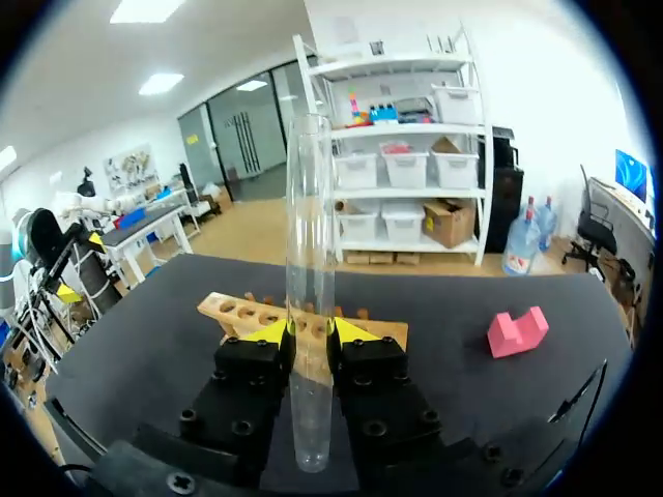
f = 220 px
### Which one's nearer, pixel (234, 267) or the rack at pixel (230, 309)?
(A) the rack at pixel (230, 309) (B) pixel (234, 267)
A

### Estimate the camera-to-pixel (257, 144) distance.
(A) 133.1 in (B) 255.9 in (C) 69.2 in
A

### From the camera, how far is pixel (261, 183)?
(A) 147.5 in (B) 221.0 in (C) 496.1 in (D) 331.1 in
A

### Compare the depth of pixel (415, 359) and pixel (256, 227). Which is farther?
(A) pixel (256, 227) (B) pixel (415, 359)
A

